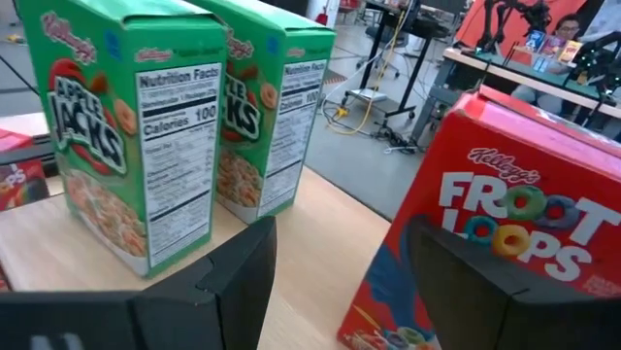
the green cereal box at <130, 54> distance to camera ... 97mm.
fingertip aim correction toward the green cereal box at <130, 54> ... Left 68mm, up 57mm.
